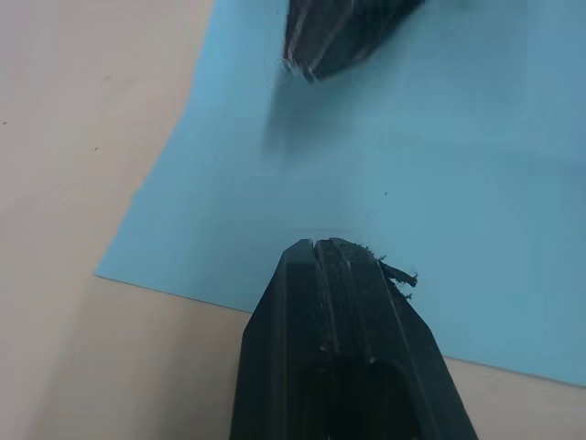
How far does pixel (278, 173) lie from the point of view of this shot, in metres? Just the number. 0.111
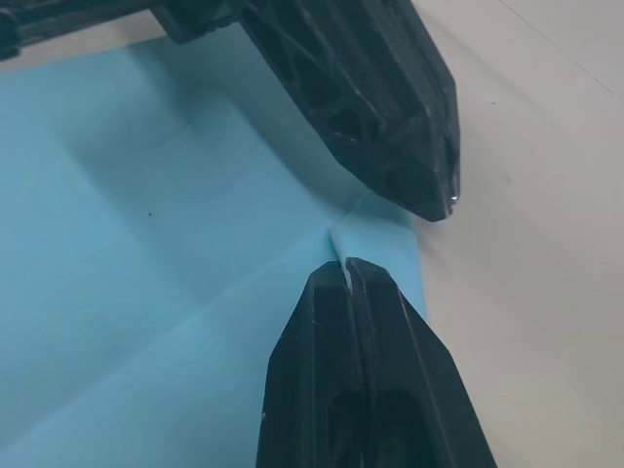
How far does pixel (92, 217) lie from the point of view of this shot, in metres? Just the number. 0.098
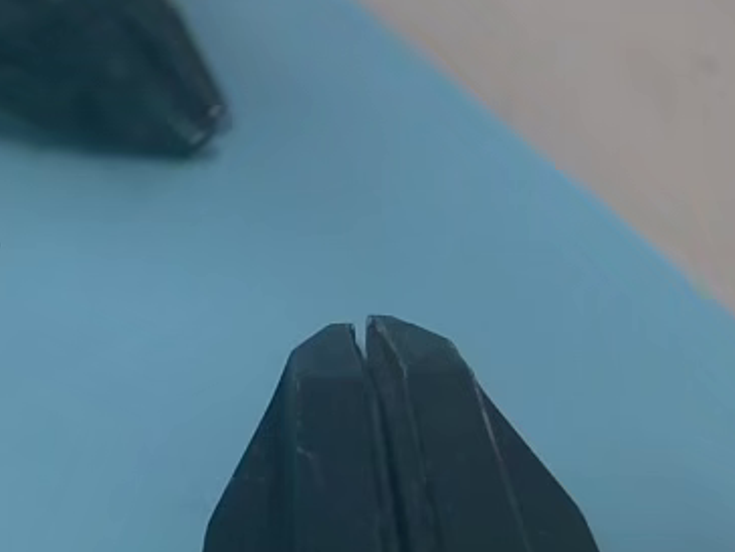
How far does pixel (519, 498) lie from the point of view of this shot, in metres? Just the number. 0.067
